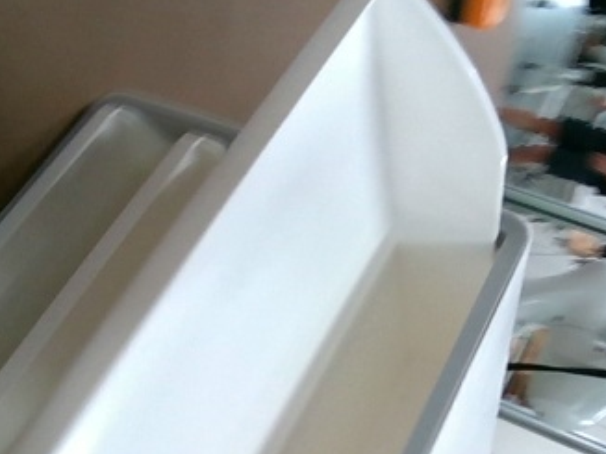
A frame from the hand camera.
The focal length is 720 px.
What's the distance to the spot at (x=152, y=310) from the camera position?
Approximately 22.9 centimetres.
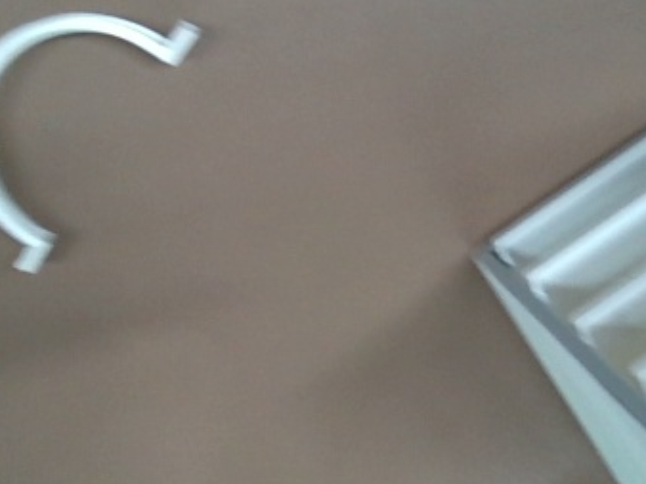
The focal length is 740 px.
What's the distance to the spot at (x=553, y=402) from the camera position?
Approximately 65.0 centimetres.
